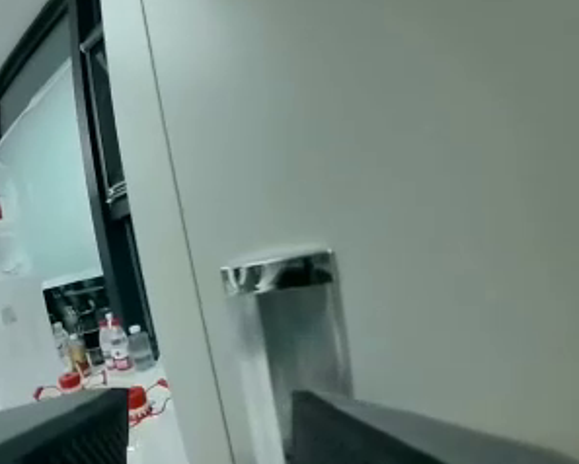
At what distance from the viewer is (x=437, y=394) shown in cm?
9.0

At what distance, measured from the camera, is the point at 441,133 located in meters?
0.086

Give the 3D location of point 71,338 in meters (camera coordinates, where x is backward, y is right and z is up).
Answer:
(-0.956, -0.885, -0.451)

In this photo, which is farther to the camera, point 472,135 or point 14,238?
point 14,238

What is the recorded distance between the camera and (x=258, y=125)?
10.4 centimetres

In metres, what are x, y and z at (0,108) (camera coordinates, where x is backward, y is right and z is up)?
(-1.676, -2.415, 1.160)

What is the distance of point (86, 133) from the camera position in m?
1.060

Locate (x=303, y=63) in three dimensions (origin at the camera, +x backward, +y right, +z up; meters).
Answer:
(-0.097, 0.007, 0.058)

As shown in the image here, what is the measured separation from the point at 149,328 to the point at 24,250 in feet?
2.111

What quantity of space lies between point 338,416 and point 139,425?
2.112 ft

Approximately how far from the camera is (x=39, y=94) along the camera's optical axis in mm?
1332

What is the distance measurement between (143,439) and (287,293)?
2.047 feet

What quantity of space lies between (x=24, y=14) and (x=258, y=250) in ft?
8.223

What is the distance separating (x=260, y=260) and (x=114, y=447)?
79 mm

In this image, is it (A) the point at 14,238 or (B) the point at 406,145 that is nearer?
(B) the point at 406,145

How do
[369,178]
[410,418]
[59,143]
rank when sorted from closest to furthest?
[410,418]
[369,178]
[59,143]

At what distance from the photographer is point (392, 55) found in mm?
88

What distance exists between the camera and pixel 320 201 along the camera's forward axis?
0.099m

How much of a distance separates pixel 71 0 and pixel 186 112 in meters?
1.897

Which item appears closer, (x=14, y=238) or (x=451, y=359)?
(x=451, y=359)

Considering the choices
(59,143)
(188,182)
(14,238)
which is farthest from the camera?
(59,143)

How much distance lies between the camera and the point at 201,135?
0.111 metres

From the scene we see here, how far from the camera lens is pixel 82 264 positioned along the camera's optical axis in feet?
4.206
